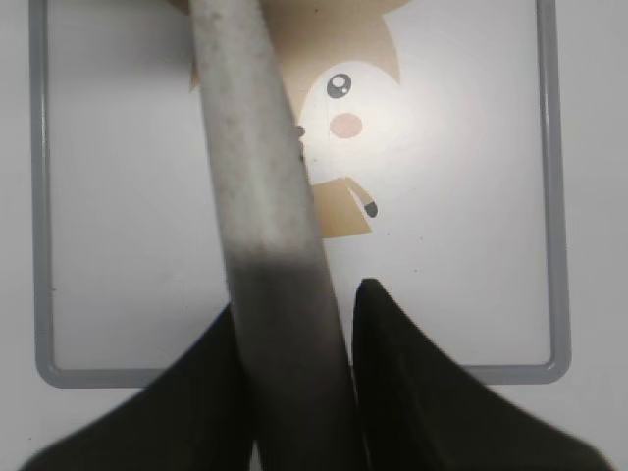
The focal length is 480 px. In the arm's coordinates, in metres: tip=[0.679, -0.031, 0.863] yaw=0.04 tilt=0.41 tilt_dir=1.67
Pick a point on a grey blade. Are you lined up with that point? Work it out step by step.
Grey blade: pixel (264, 216)
Going straight down, the gripper lands at: (311, 318)
Offset right in the picture ~ -0.008 m
Offset up in the picture ~ 0.026 m
Picture right, in the arm's axes = (cos(yaw), sin(yaw)) = (cos(0.04), sin(0.04)) = (0.999, 0.040)
Picture up, in the arm's axes = (-sin(yaw), cos(yaw)) = (-0.040, 0.999)
Move = offset right * picture right + offset up * picture up = -0.008 * (0.999, 0.040) + 0.026 * (-0.040, 0.999) = (-0.009, 0.026) m
Target = tip + move = (0.679, -0.031) + (-0.009, 0.026) = (0.670, -0.005) m
Length of the move = sqrt((-0.009)**2 + 0.026**2) = 0.028 m
Lined up (within 0.02 m)? 0.028 >= 0.02, so no
